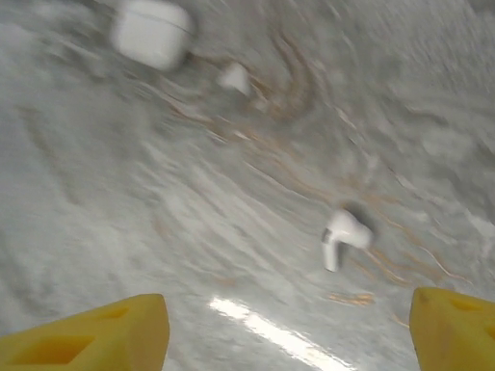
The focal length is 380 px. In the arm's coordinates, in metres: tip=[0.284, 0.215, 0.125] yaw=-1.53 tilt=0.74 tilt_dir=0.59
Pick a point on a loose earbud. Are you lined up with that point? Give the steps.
Loose earbud: at (343, 236)
Where the gripper would land, going straight down: (381, 268)
Gap right in the image ~ -0.015 m
Gap up in the image ~ 0.017 m
Image right, in the arm's axes = (cos(yaw), sin(yaw)) = (cos(-1.53), sin(-1.53)) = (0.041, -0.999)
Image up, in the arm's axes = (-sin(yaw), cos(yaw)) = (0.999, 0.041)
Move = gap right * image right + gap up * image up = -0.015 * (0.041, -0.999) + 0.017 * (0.999, 0.041) = (0.016, 0.016) m
Target = tip + move = (0.284, 0.215) + (0.016, 0.016) = (0.300, 0.231) m
Distance to move = sqrt(0.016**2 + 0.016**2) = 0.023 m
Lined up (within 0.02 m)? 0.023 >= 0.02, so no
